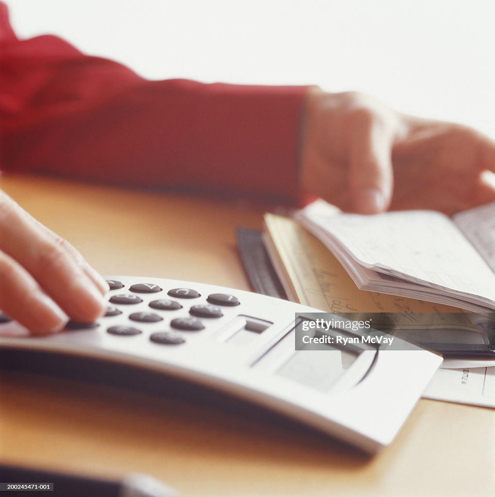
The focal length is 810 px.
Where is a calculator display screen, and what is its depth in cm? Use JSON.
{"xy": [317, 366], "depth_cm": 32.1}
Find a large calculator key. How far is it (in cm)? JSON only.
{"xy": [167, 338], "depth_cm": 31.1}
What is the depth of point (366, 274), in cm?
38.7
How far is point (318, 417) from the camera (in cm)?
28.6
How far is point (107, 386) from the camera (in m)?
0.31
